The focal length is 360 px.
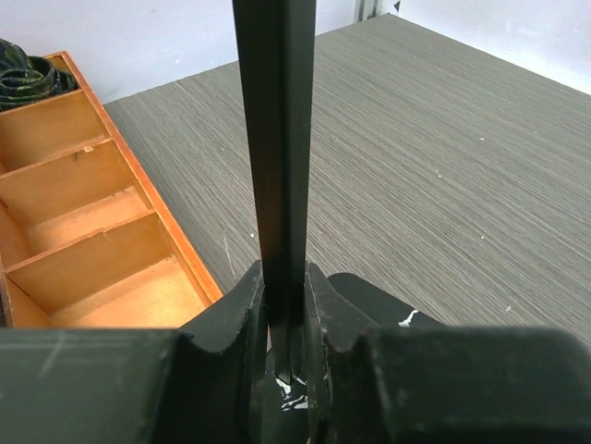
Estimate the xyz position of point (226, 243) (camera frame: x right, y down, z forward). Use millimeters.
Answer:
(-45, 12, 254)

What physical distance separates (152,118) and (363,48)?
0.902 ft

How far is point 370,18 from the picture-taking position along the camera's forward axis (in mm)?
520

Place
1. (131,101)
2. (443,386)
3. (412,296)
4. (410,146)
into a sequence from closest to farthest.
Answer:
(443,386), (412,296), (410,146), (131,101)

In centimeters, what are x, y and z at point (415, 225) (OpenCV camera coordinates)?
(9.0, -0.1, 26.2)

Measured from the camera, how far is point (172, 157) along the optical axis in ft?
1.042

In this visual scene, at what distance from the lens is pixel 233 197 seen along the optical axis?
0.284 m

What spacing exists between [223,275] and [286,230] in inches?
6.31

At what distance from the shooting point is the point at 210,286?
176 mm

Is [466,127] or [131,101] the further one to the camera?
[131,101]

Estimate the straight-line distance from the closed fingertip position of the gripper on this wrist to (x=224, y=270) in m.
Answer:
0.100

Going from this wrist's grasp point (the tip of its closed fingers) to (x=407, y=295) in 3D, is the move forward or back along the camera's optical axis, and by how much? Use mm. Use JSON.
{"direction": "forward", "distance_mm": 76}

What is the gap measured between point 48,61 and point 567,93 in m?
0.507

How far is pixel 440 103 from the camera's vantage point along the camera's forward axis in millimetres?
370

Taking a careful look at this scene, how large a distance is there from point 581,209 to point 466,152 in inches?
3.74

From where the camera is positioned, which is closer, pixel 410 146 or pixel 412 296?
pixel 412 296

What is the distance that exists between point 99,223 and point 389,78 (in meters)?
0.332

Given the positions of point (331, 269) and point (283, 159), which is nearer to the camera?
point (283, 159)

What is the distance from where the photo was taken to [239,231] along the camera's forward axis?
261 mm

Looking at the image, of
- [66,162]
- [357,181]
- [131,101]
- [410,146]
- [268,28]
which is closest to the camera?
[268,28]

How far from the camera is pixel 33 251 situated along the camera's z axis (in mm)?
246

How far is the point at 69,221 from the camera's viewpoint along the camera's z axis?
10.46 inches

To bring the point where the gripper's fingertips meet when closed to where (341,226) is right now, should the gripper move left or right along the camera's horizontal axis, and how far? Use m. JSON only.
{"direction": "right", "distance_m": 0.039}

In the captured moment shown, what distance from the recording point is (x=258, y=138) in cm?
6.9

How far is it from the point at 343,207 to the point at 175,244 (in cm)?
13.2

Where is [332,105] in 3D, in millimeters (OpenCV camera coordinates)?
(43, -122, 369)

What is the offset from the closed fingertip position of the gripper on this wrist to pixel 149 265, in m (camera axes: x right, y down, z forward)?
(-0.090, 0.008, 0.087)
